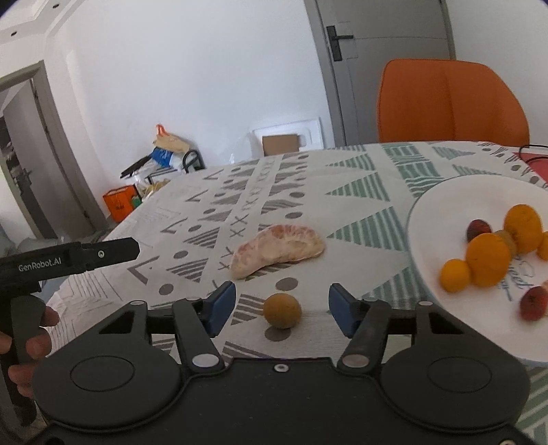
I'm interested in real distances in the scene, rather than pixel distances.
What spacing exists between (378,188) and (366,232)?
0.086m

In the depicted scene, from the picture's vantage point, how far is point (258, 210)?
1.002 ft

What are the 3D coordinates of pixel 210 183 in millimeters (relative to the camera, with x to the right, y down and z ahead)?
(-127, -76, 441)

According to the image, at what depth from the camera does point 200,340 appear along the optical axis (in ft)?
0.213

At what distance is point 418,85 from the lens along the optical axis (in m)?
0.527

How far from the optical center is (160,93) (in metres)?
1.584

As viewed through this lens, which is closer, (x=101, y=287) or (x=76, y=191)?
(x=101, y=287)

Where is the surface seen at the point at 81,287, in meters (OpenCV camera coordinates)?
(-0.280, 0.085, 0.269)

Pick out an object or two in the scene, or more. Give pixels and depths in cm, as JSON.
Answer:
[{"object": "white plate", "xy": [442, 205], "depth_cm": 19.5}, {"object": "orange chair", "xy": [449, 102], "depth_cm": 53.3}, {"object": "patterned tablecloth", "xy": [360, 191], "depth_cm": 29.3}, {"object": "peeled pomelo segment", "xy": [278, 250], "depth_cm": 22.9}, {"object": "small round brownish fruit", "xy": [282, 310], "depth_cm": 16.6}]

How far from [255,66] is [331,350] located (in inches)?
65.62

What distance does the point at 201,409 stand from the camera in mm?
40

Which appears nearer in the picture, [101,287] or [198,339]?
[198,339]

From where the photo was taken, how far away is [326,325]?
167 mm

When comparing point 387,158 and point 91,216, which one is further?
point 91,216

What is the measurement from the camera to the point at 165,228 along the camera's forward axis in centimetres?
33.9

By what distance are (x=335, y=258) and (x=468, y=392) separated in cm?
18.1

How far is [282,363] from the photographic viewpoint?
0.185 ft

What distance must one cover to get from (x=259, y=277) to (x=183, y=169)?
1663mm
